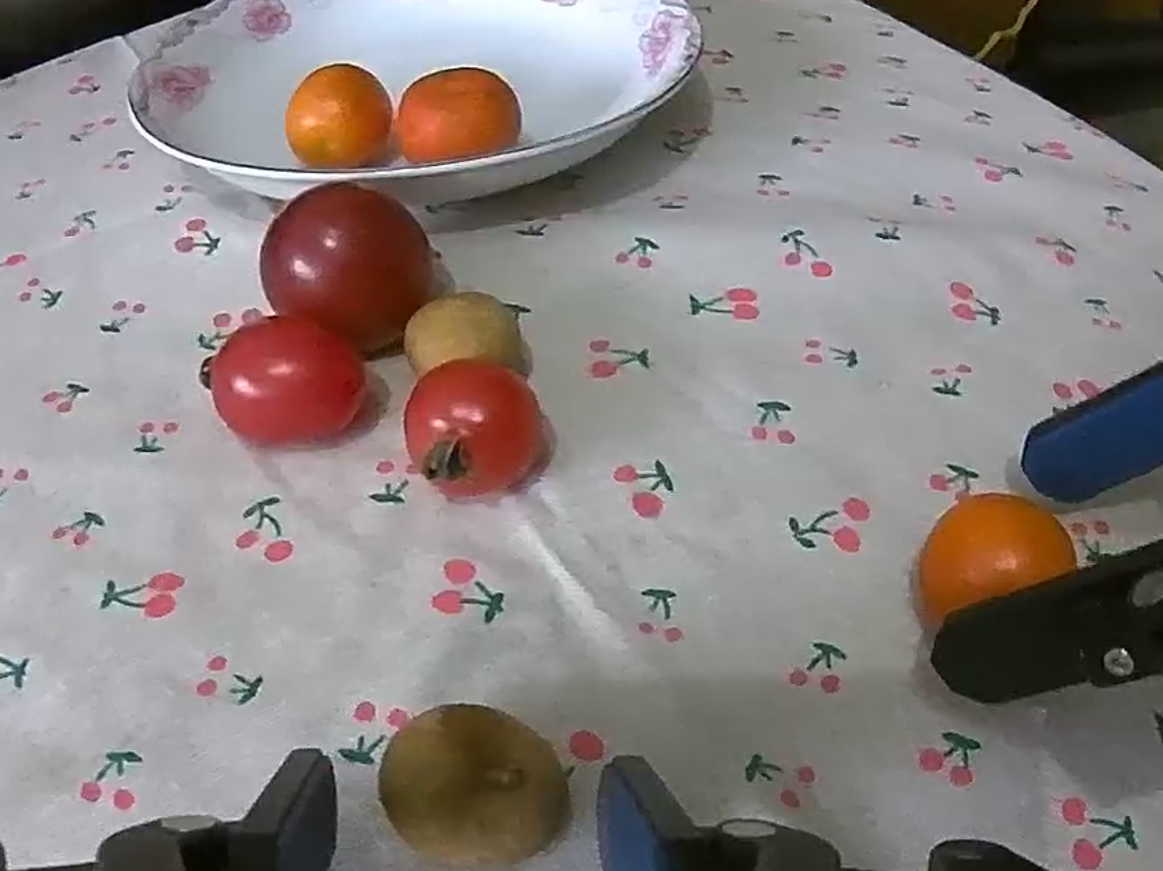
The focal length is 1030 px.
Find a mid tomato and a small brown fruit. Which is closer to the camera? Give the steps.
Mid tomato: pixel (288, 382), depth ≈ 21.8 cm
Small brown fruit: pixel (470, 785), depth ≈ 14.6 cm
Compare the depths: 14.6 < 21.8
Closer to the camera: small brown fruit
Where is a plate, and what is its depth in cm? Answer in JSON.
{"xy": [593, 40], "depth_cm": 32.9}
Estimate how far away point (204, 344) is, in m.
0.261
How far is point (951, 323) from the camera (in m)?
0.241
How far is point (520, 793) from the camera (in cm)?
14.8
